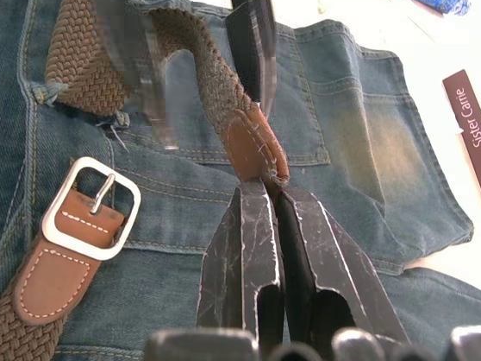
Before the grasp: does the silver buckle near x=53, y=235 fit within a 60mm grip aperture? Yes
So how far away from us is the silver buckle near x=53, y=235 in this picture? About 0.155m
